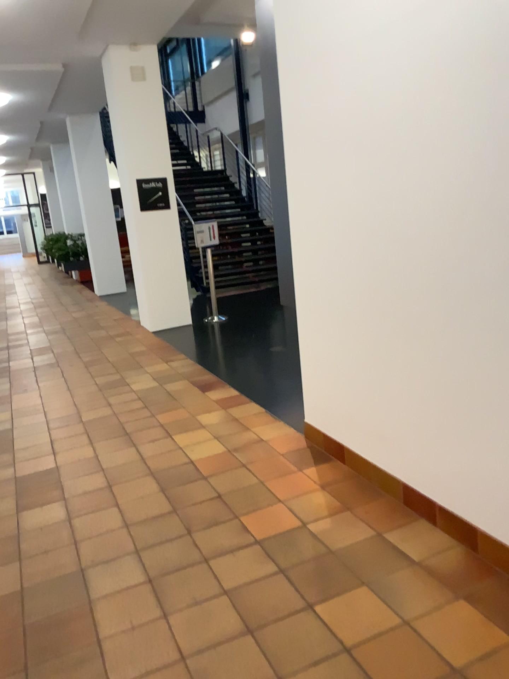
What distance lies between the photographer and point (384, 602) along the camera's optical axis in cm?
211

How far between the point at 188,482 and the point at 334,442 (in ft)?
2.95

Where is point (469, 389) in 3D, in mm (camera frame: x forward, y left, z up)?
(2213, -856, -229)

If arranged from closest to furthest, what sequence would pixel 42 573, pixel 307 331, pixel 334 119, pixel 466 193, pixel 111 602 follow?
pixel 466 193 → pixel 111 602 → pixel 42 573 → pixel 334 119 → pixel 307 331

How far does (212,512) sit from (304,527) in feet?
1.67

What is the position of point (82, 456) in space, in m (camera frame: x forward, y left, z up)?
(3.75, 1.15, -0.83)

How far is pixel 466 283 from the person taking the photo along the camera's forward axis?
2.12 meters

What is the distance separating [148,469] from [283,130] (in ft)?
7.15

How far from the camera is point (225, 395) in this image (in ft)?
15.4

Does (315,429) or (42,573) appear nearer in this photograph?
(42,573)

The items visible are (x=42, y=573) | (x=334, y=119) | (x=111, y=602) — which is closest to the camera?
(x=111, y=602)

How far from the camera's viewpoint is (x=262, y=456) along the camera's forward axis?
347cm

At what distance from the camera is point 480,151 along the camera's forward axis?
76.3 inches

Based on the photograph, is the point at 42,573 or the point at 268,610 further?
the point at 42,573

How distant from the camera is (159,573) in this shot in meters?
2.43

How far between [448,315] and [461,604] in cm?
108

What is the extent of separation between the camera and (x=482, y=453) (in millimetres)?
2205

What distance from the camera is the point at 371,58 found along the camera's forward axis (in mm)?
2396

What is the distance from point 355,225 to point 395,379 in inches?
30.2

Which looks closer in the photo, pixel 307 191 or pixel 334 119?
pixel 334 119

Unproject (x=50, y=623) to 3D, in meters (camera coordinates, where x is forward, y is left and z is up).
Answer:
(2.19, 0.79, -1.14)

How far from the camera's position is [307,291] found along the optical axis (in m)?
3.29

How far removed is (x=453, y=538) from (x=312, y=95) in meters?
2.22
